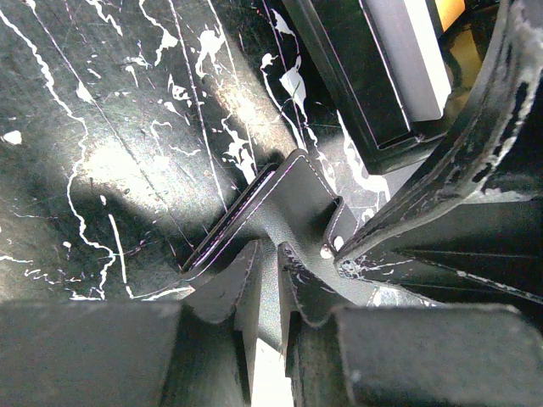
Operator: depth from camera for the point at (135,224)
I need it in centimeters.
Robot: 13.3 cm
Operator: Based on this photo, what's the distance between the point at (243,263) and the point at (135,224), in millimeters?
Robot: 50 mm
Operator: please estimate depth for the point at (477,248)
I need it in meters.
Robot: 0.107 m
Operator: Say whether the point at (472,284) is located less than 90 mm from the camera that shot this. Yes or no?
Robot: no
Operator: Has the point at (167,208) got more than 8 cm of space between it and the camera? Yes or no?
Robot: yes
